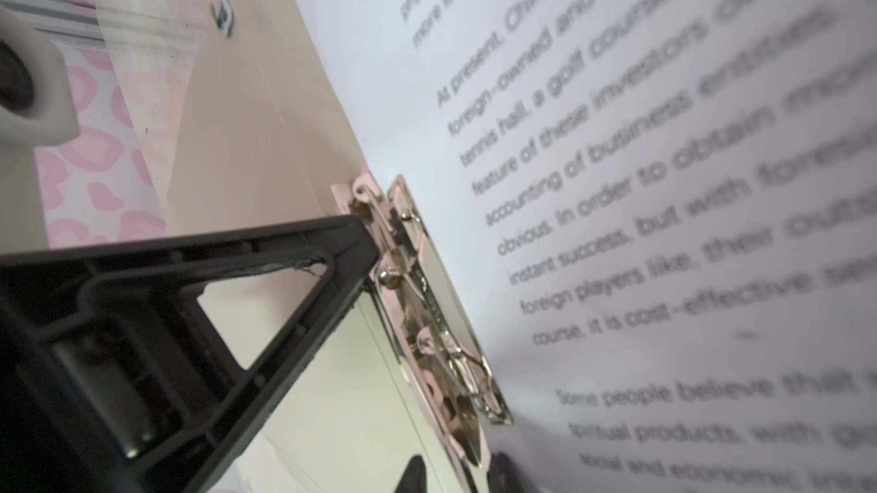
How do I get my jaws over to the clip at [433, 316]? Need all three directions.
Head 0.6 cm left, 3.8 cm up and 1.9 cm forward.
